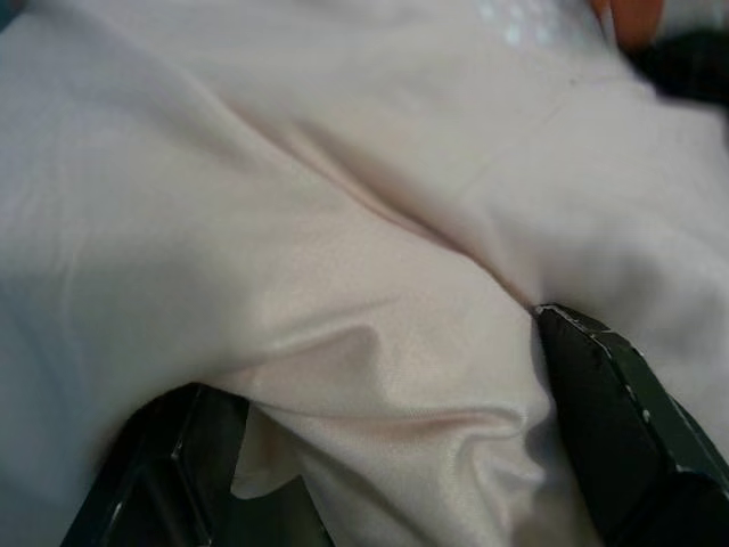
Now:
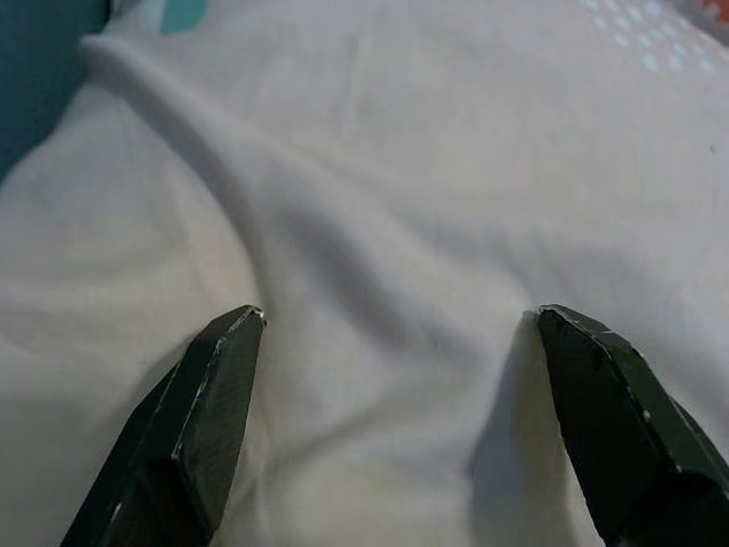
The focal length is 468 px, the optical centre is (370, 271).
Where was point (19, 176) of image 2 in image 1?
out of view
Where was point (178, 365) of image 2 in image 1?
on the gripper
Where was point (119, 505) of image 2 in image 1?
on the gripper
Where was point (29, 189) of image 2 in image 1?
out of view
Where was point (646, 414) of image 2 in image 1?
on the gripper
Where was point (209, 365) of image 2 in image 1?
on the gripper
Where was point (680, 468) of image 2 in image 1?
on the gripper
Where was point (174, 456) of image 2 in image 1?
on the gripper
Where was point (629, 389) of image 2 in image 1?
on the gripper
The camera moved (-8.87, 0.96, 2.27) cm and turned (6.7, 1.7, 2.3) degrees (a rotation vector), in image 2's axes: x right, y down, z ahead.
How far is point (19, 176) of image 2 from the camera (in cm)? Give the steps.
In image 1: out of view, so can't triangulate
Depth ≈ 13.0 cm
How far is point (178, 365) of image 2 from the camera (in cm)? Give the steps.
In image 1: it moves with the camera, so can't triangulate
Depth ≈ 8.1 cm
